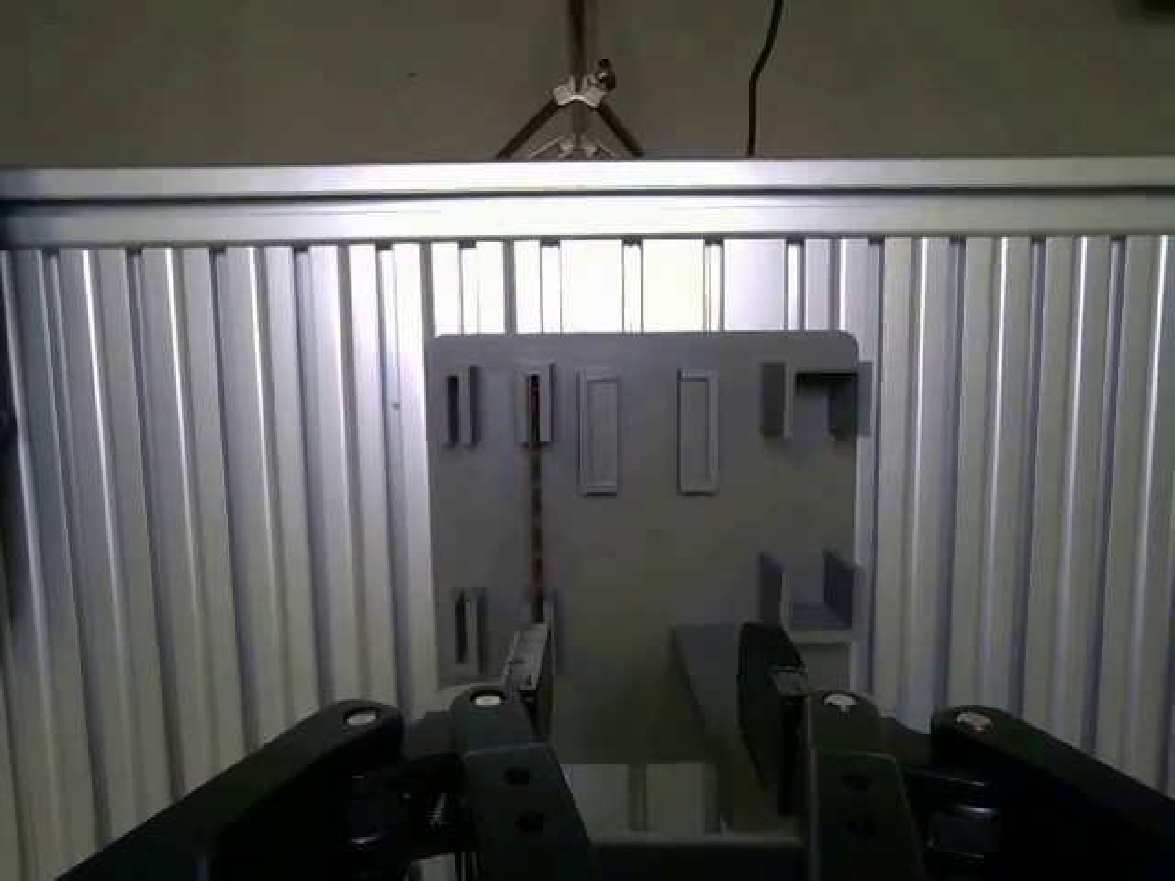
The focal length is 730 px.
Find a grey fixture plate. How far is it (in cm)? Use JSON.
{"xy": [700, 472], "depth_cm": 34.4}
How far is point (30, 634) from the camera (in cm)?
36.1
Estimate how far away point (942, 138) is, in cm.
109.0
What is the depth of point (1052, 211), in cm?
35.0
